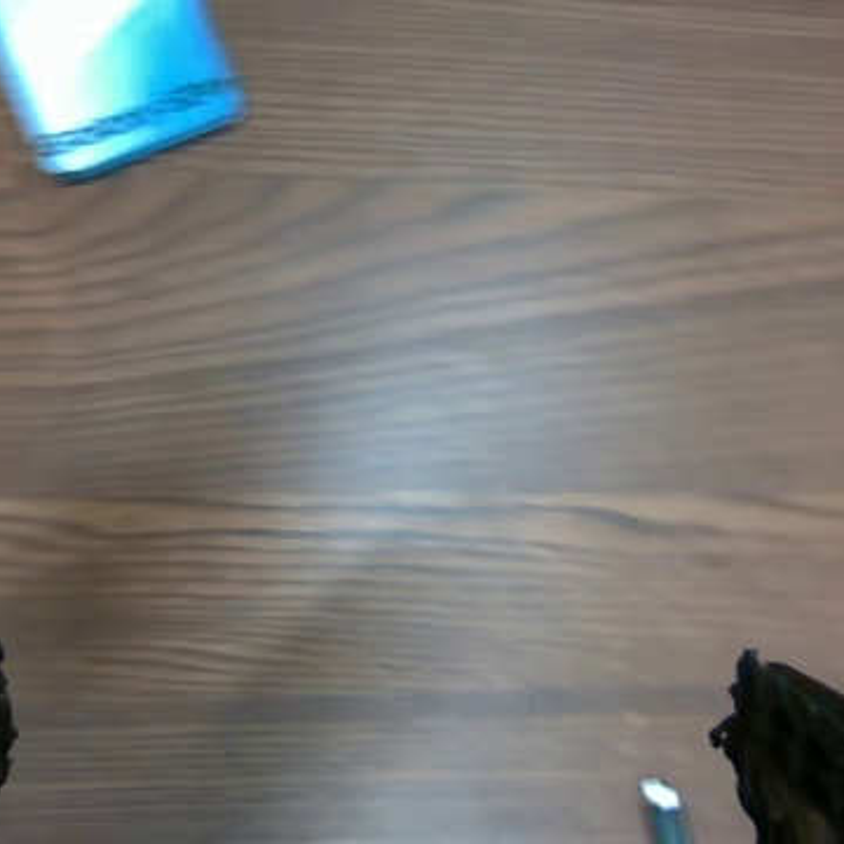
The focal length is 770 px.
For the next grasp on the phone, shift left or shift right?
That's left.
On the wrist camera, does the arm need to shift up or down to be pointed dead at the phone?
Go up.
